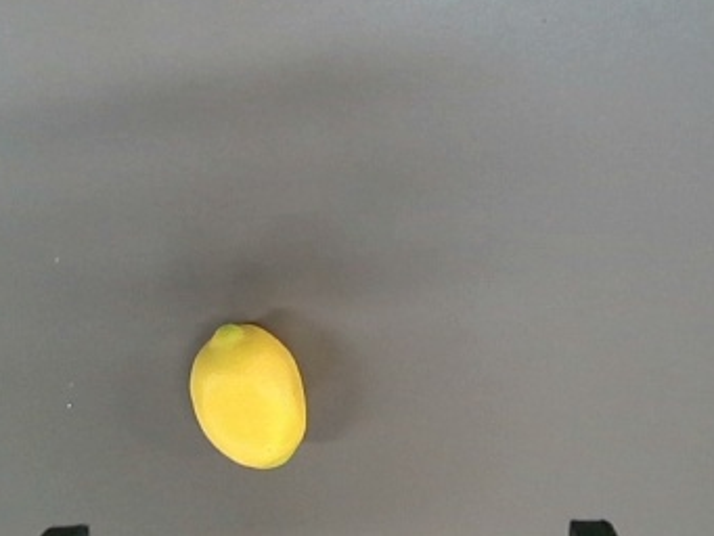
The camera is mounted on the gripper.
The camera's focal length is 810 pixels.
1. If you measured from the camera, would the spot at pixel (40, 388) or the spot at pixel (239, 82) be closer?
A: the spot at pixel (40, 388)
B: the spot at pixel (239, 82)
B: the spot at pixel (239, 82)
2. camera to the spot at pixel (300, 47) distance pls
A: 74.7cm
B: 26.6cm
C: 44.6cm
C: 44.6cm
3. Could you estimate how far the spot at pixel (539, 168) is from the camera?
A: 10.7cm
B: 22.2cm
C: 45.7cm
C: 45.7cm
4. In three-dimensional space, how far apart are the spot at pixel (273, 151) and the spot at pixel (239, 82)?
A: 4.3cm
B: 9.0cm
A: 4.3cm
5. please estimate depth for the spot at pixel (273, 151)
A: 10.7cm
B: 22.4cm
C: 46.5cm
C: 46.5cm
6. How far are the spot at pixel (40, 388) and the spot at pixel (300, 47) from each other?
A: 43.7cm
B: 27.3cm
B: 27.3cm
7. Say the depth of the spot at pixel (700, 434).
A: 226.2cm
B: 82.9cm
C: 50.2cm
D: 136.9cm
C: 50.2cm
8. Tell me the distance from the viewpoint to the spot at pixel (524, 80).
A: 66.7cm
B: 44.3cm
B: 44.3cm
